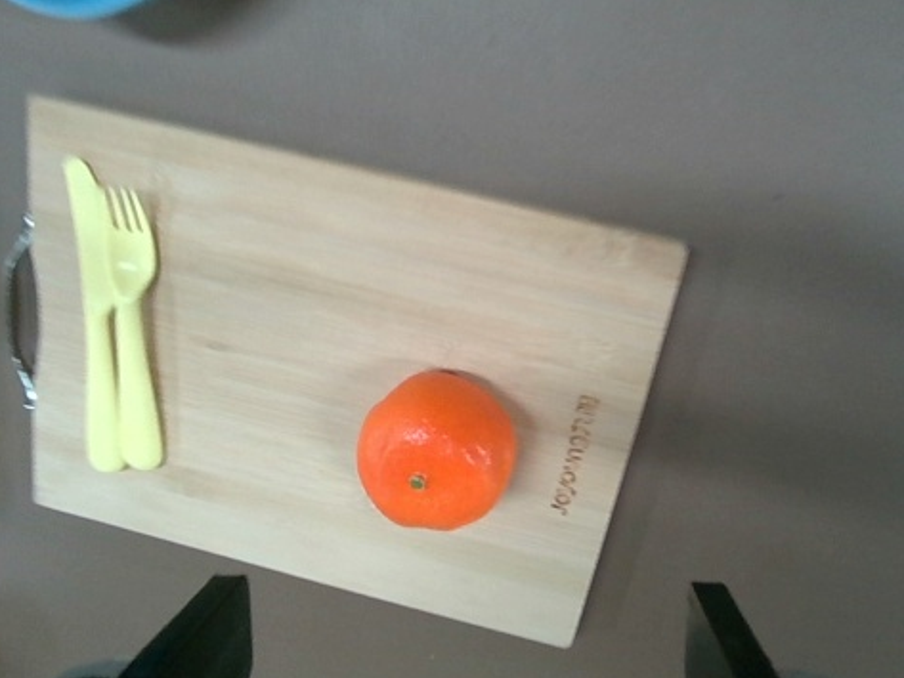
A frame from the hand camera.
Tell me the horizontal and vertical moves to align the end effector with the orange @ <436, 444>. 26 mm left, then 1 mm up
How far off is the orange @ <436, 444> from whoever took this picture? 337 mm
